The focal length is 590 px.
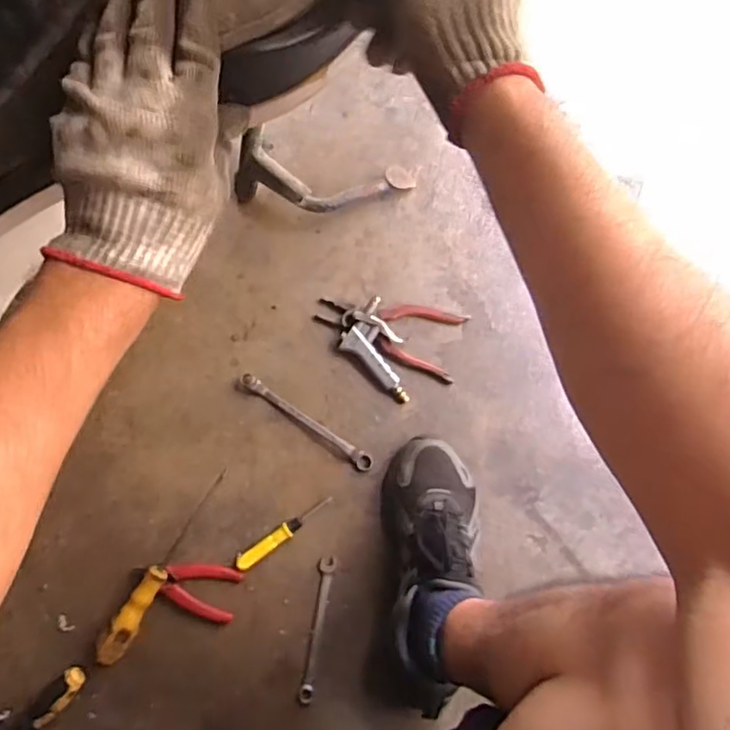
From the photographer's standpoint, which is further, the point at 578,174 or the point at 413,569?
the point at 413,569

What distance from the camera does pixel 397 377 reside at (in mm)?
758

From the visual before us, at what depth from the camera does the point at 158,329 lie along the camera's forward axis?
759 millimetres

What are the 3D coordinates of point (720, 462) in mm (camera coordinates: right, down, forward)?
(140, 38, 241)

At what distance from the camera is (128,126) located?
27.5cm

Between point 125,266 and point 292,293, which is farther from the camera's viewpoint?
point 292,293

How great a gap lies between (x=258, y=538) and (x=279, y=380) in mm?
195

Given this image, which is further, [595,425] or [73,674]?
[73,674]

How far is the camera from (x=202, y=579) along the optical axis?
716 mm

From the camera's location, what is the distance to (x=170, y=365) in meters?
0.749

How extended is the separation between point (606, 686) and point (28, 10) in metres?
0.470

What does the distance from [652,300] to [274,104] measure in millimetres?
244

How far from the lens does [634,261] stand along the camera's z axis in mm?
253

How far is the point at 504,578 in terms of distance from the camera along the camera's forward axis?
0.769 metres

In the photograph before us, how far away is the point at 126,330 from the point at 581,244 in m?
0.226

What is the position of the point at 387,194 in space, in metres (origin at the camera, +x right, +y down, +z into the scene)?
(0.031, -0.237, 0.801)

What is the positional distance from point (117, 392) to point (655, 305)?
0.666 m

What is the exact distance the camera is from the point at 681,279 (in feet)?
0.813

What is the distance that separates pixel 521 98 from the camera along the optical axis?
0.263 m

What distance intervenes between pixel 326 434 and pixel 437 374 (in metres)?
0.161

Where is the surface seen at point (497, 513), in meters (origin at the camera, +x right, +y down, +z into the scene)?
(0.165, 0.185, 0.763)

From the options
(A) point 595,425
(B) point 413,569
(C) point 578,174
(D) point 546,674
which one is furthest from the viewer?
(B) point 413,569

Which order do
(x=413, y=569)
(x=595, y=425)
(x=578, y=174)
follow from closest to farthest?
(x=578, y=174) < (x=595, y=425) < (x=413, y=569)
